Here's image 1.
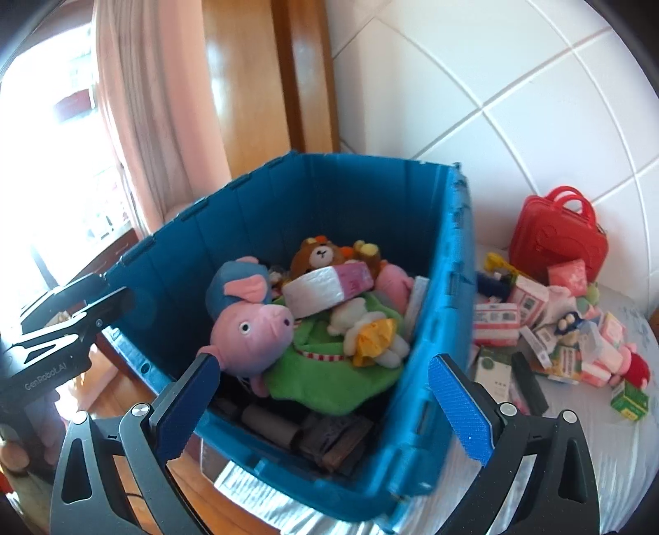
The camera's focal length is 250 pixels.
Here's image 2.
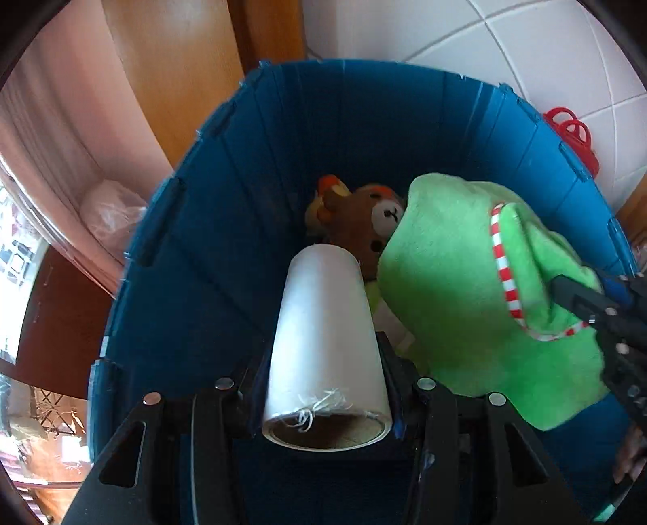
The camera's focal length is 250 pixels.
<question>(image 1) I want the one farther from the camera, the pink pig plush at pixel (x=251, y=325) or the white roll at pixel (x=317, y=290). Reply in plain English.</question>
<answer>The white roll, by depth.</answer>
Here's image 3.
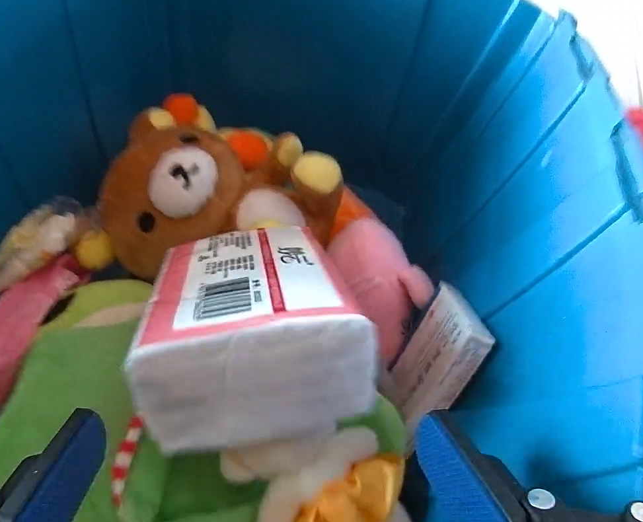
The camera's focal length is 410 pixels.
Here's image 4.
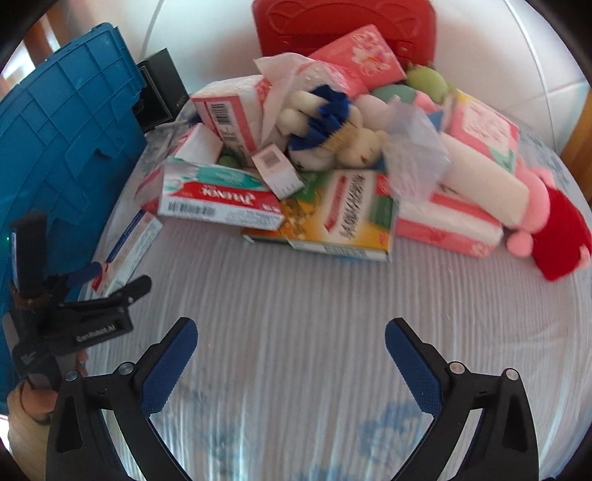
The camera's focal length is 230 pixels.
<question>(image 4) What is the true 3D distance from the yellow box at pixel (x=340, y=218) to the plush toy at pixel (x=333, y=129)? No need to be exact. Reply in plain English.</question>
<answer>Estimated: 78 mm.</answer>
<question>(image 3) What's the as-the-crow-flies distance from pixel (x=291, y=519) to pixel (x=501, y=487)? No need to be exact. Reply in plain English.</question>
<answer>Somewhere around 95 mm.</answer>
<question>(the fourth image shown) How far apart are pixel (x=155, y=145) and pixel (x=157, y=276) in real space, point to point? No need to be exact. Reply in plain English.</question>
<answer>It's about 293 mm.</answer>
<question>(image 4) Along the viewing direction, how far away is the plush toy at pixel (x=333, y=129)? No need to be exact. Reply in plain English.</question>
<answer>172 mm, roughly.</answer>
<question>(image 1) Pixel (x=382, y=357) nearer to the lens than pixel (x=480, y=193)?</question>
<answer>yep</answer>
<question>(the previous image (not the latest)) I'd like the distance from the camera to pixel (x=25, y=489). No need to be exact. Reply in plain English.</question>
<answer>Depth: 59 mm.</answer>
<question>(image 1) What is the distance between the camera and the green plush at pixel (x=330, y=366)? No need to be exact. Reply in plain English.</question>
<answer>I'd estimate 283 mm.</answer>
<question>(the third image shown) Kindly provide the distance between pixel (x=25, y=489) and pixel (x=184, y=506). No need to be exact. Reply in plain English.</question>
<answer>Approximately 96 mm.</answer>
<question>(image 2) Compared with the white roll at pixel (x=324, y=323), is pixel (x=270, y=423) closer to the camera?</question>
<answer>yep</answer>
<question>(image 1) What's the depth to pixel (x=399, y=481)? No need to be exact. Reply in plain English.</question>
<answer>I'd say 90 mm.</answer>
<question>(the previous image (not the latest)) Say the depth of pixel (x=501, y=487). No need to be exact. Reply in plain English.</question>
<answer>Approximately 75 mm.</answer>
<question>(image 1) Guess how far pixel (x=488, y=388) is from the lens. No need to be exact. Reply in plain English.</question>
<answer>The depth is 358 mm.</answer>
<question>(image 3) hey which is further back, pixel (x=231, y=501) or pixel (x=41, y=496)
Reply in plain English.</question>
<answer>Pixel (x=231, y=501) is deeper.</answer>
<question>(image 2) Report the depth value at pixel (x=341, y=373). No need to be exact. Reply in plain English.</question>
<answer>Maybe 82 mm.</answer>
